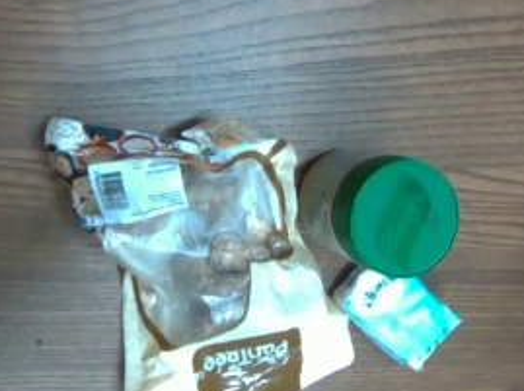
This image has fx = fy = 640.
**Question:** gripper aperture needed for the jar lid?
**Answer:** 69 millimeters

**Question:** Need the white barcode label at (139, 185)'s length.
**Answer:** 47 millimeters

**Question:** open gripper how much for the white barcode label at (139, 185)?
**Answer:** 33 millimeters

